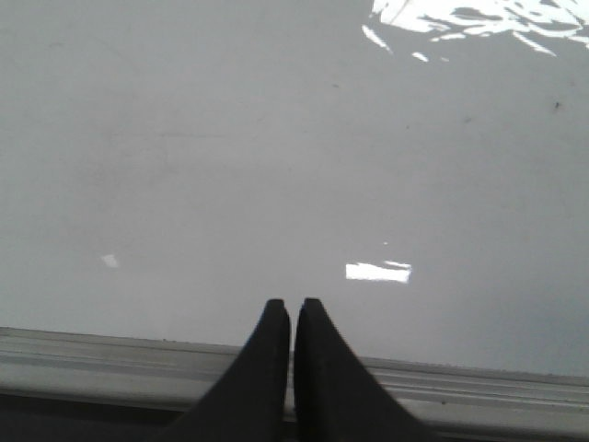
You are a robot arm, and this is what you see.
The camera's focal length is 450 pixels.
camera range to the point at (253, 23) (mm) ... 170
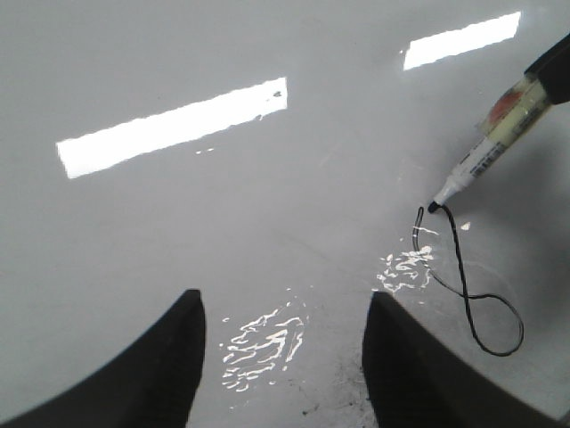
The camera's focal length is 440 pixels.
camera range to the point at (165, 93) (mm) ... 246
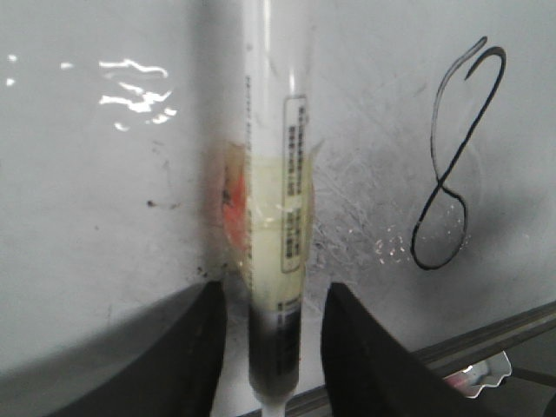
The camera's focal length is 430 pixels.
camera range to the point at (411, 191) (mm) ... 173
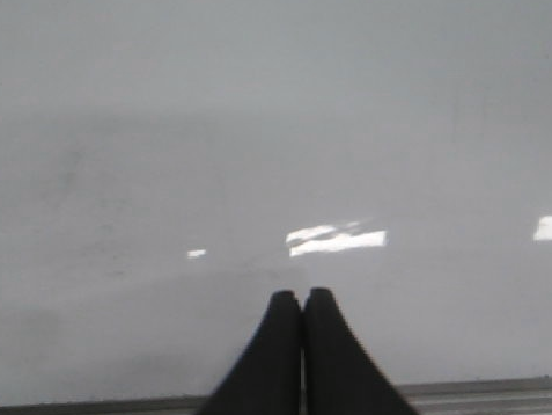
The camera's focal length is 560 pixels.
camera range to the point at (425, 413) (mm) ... 151
